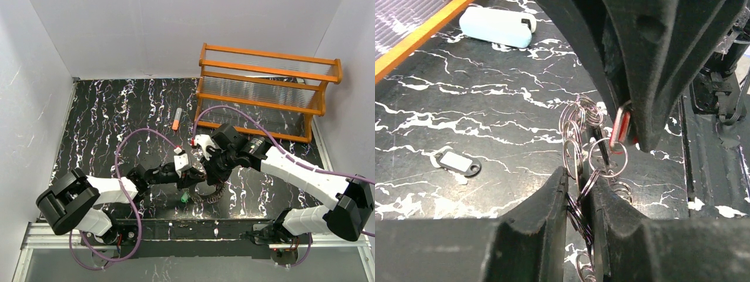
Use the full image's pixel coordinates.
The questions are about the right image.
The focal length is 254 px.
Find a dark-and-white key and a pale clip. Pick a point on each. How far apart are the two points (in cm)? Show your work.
Dark-and-white key: pixel (458, 162), depth ~ 26.4 cm
Pale clip: pixel (497, 26), depth ~ 36.0 cm
Offset across the image ~ 18.7 cm
Depth offset = 36.0 - 26.4 = 9.6 cm
Total distance = sqrt(offset across the image**2 + depth offset**2) = sqrt(18.7**2 + 9.6**2) = 21.0 cm
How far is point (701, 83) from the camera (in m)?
0.356
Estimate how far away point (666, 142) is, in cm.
30.2
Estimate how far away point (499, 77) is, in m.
0.341
